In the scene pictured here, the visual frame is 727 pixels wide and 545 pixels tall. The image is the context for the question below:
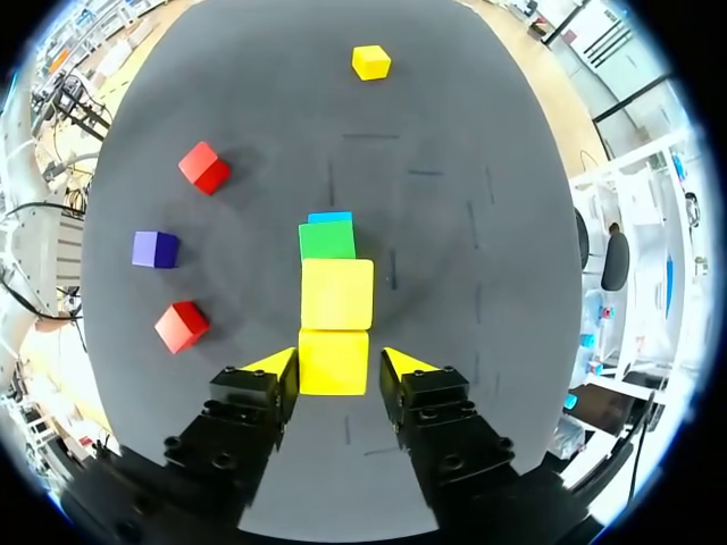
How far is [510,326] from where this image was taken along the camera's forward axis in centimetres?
20.2

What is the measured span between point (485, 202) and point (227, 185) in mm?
244

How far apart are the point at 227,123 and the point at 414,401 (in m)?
0.26

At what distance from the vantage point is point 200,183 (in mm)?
160

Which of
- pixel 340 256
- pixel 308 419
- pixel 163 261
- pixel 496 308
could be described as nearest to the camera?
pixel 340 256

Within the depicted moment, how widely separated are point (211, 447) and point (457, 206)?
23.6cm

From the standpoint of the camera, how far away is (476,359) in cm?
19.7

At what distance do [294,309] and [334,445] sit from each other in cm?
14.0

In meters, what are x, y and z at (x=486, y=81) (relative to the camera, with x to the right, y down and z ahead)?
(0.197, -0.260, 0.221)

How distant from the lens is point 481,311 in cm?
19.9

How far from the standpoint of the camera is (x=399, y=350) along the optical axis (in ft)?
0.62

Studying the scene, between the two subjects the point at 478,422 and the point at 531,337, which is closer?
the point at 478,422

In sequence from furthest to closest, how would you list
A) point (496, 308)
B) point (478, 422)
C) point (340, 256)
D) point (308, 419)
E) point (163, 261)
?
1. point (496, 308)
2. point (308, 419)
3. point (163, 261)
4. point (340, 256)
5. point (478, 422)

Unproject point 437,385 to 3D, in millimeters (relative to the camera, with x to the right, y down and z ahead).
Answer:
(30, 40, 68)

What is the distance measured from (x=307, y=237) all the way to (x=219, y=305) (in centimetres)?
10.9

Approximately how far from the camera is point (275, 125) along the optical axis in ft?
0.63

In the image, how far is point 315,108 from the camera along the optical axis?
0.641 feet

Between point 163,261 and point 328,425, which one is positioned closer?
point 163,261

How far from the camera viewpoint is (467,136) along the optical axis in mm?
209

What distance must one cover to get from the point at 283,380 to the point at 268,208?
5.74 inches

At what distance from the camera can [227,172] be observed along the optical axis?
0.590 feet

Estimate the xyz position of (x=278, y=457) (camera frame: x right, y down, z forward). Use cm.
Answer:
(-6.8, 19.2, 17.4)

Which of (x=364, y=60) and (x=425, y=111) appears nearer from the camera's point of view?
(x=364, y=60)
